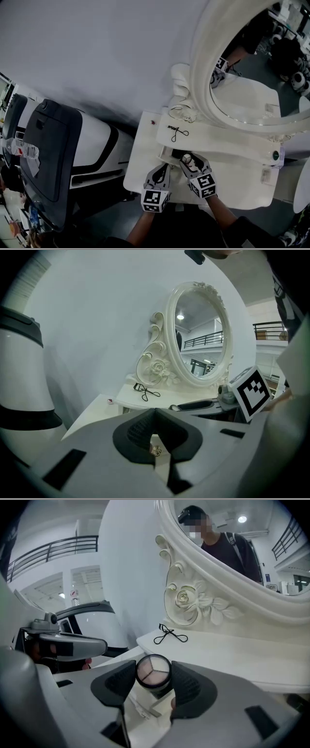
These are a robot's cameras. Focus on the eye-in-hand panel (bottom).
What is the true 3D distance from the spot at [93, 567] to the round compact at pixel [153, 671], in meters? 2.644m
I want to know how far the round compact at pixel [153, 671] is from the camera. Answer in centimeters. 8.9cm
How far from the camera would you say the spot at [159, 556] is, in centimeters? 24.6cm
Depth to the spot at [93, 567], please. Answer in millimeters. 1463mm
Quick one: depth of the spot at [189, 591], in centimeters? 17.4cm
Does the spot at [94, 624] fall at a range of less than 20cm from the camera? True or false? false
